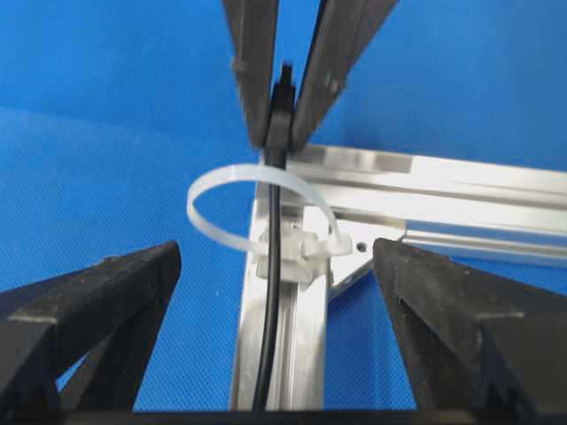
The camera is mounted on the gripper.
The spot at pixel (112, 40) — depth? I need it in centimetres. No need to be exact. Digits only.
28

Estimate the camera's range to the spot at pixel (253, 258). I need it in centimetres. No need to be exact. Digits only.
20

Do you think the spot at pixel (167, 367) or the spot at pixel (478, 372) is closer to the camera?
spot at pixel (478, 372)

What's farther from the viewpoint: the spot at pixel (445, 338) or the spot at pixel (194, 332)?
spot at pixel (194, 332)

For this image, determine the depth of the spot at pixel (376, 299). I need it in centimetres. No need to be exact. Digits only.
23

